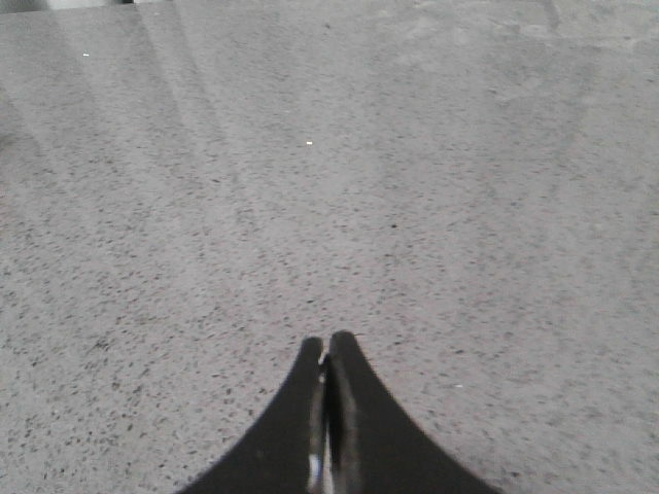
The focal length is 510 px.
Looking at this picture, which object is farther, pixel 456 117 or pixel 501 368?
pixel 456 117

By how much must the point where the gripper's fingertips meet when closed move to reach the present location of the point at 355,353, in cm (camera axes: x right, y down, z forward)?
(0.3, -0.8, -1.3)

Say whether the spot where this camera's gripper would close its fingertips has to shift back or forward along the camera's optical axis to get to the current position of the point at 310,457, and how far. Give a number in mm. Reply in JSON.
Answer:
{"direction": "back", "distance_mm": 48}

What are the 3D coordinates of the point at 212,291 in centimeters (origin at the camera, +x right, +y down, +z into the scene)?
(-6.0, 3.0, 27.0)

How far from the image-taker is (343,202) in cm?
31.8

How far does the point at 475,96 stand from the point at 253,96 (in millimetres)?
181

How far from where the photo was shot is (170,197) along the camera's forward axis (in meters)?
0.333

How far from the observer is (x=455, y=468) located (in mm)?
65

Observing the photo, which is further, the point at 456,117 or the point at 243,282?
the point at 456,117

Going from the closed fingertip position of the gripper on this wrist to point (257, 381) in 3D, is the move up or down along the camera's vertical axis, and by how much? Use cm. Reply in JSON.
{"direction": "down", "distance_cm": 3.4}

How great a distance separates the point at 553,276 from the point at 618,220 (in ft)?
0.207

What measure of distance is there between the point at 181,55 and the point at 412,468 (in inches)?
19.83

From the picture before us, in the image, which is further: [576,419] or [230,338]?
[230,338]

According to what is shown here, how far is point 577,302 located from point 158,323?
20.8 centimetres

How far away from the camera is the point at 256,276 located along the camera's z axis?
0.906ft

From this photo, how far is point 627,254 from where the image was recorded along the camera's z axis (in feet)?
0.889

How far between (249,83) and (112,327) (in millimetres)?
264

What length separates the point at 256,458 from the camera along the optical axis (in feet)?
0.225

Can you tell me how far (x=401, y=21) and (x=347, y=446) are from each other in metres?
0.520

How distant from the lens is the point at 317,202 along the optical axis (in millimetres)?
320

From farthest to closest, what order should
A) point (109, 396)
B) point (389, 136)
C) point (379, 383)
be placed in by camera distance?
point (389, 136) > point (109, 396) > point (379, 383)

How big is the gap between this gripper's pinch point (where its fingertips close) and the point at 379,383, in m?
0.030

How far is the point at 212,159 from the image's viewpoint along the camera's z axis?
1.189ft

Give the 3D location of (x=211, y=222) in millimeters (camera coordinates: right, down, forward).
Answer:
(-70, -8, 311)

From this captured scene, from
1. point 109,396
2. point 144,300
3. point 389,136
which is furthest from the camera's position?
point 389,136

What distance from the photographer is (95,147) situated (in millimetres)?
383

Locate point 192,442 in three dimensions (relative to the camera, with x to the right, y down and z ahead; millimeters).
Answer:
(-55, 85, 211)
